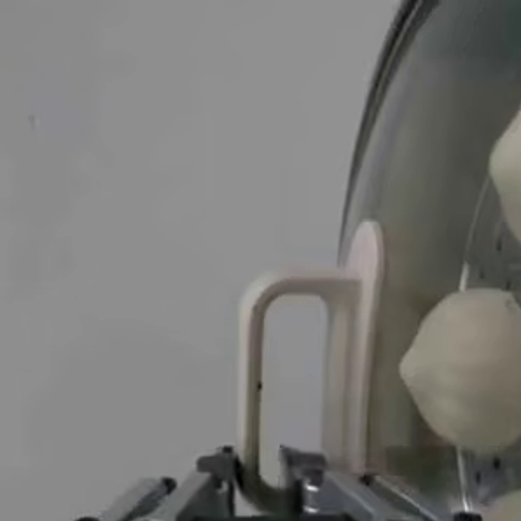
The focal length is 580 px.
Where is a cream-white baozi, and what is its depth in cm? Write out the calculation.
Pixel: (471, 361)
Opposite edges: (441, 301), (511, 442)
Apparent size = sqrt((511 - 441)**2 + (442 - 301)**2) = 157 px
True size ~ 7.2 cm
Depth = focal length * true size / apparent size = 580 * 7.2 / 157 = 26.6 cm
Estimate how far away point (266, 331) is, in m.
0.531
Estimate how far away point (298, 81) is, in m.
0.486
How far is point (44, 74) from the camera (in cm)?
47.9
